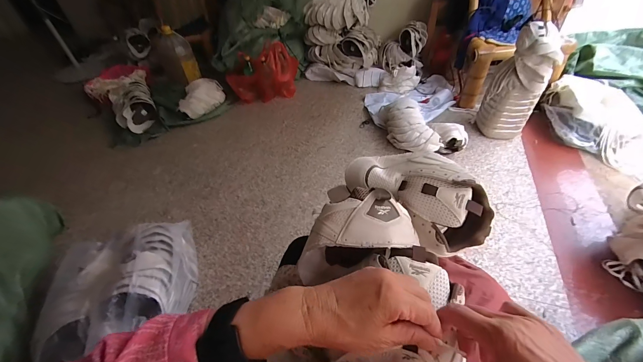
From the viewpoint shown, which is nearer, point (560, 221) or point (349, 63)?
point (560, 221)

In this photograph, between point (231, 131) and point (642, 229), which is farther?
point (231, 131)

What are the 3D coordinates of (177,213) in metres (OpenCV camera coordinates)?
(-0.538, 0.122, 1.062)

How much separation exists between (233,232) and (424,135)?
855mm

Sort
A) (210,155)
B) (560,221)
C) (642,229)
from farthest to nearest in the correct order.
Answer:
(210,155) → (560,221) → (642,229)

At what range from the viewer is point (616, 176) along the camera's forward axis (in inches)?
47.34

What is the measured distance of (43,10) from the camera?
180.0 centimetres

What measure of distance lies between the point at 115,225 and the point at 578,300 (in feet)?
4.810

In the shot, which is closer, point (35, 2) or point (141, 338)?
point (141, 338)

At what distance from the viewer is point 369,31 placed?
183.8cm

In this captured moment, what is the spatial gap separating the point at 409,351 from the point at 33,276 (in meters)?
1.013

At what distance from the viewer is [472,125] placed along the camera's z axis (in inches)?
56.02

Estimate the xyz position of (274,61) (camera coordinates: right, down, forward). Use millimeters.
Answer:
(-261, -658, 1576)

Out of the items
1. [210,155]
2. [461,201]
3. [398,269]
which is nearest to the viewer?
[398,269]

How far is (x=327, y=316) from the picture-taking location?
241 millimetres

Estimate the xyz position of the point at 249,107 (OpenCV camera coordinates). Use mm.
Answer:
(-412, -423, 1639)

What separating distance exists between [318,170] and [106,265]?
0.791m

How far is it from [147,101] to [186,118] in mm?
203

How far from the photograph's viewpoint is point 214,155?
1.352 m

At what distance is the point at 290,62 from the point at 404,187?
1.473 metres

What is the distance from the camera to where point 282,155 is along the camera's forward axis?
4.321ft

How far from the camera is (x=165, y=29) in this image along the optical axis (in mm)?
1603

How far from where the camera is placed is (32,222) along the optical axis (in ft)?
2.827
